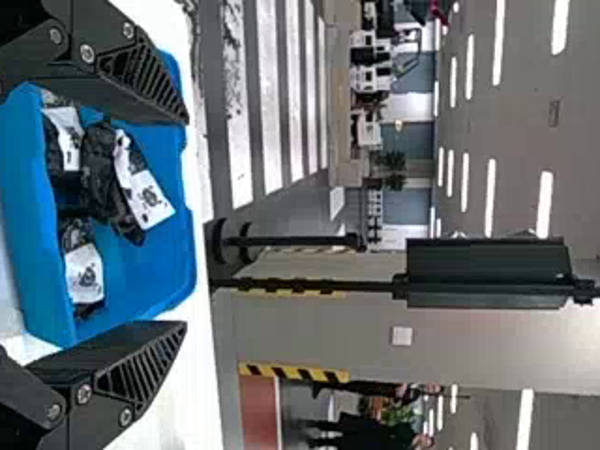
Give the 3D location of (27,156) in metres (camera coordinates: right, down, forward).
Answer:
(-0.216, -0.055, 0.336)

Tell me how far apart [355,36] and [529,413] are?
7.753 meters

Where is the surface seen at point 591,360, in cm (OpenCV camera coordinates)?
(181.3, 84.8, 238.2)

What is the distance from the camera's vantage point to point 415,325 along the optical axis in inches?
101.98

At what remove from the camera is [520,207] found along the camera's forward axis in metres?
4.882

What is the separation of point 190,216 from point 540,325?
254.5 centimetres

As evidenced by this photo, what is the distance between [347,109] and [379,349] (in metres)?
5.868

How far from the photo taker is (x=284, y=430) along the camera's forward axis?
4.201 m

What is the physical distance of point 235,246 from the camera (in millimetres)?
2887

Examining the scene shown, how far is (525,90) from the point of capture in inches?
189.19

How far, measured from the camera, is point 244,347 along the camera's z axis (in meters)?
2.885

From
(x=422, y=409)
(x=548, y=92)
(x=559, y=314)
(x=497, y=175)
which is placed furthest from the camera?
(x=422, y=409)

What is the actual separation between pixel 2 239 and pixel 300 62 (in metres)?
4.701

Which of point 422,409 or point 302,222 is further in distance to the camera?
point 422,409

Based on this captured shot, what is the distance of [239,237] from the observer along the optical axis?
2.745m

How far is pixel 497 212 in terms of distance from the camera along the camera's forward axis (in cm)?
588.3

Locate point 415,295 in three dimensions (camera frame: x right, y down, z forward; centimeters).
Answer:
(53.9, 32.8, 186.0)

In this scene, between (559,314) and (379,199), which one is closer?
(559,314)

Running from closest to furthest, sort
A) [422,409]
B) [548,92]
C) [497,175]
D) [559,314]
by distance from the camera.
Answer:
[559,314] < [548,92] < [497,175] < [422,409]

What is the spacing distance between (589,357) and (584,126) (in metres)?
1.996

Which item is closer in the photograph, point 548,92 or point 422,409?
point 548,92

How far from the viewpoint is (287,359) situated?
2.830m

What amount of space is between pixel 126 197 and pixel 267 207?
3.199 meters
